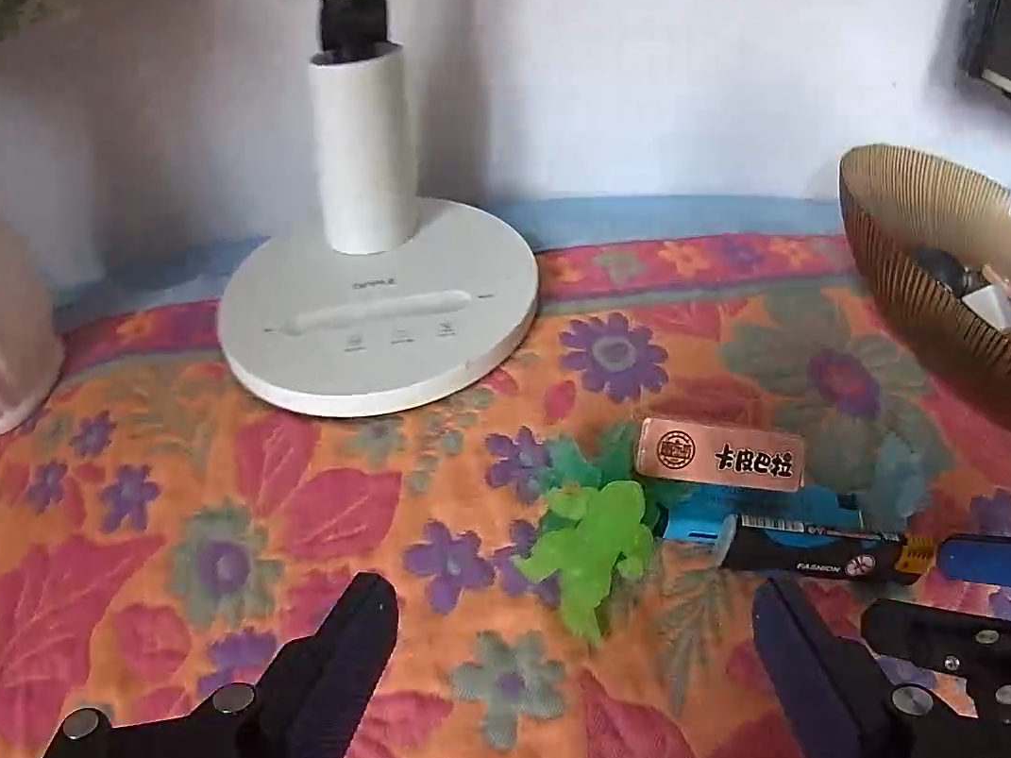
Input: When the gold cap at (914, 560) is dragged toward the photo's centre, which side of it leads, right or left?
(A) right
(B) left
Output: B
Input: Which way must the camera pan, left or right, for the gold cap at (914, 560) to arrive at the middle of the frame?
(A) right
(B) left
Output: A
